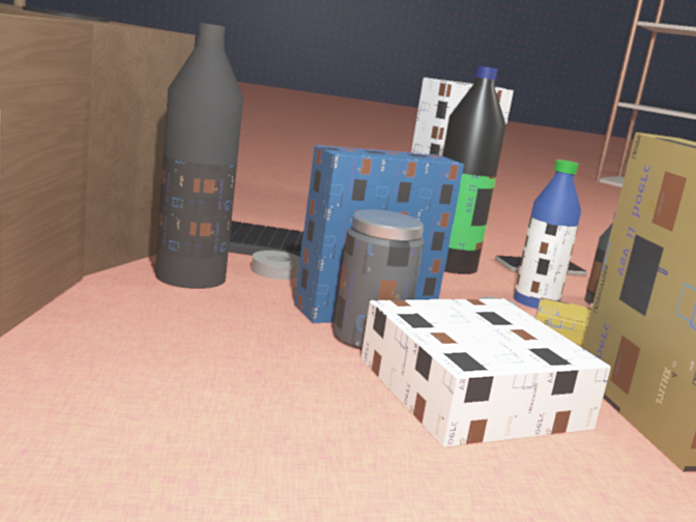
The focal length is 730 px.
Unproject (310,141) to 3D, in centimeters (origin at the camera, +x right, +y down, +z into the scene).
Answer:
(-12.0, -38.0, 232.8)

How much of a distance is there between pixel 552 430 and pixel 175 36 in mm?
659

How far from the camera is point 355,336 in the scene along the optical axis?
786 millimetres

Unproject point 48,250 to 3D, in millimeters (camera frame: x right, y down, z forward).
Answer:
(-312, -11, 776)

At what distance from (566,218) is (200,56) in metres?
0.513

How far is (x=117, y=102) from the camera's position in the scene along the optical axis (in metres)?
0.873

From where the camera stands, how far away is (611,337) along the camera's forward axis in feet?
2.457

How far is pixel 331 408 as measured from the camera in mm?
659

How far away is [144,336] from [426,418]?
304mm

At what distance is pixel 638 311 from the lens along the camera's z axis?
70.8 centimetres

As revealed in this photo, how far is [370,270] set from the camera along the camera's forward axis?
76.3 cm

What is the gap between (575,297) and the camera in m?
1.093

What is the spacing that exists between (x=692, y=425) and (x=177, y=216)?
1.954 feet

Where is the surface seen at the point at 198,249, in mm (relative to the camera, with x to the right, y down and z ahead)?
(-180, -14, 890)

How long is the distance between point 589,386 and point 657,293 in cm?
11.2

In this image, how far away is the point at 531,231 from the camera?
3.295ft

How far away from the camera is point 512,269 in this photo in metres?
1.181

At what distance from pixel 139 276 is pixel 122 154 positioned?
15.0 cm
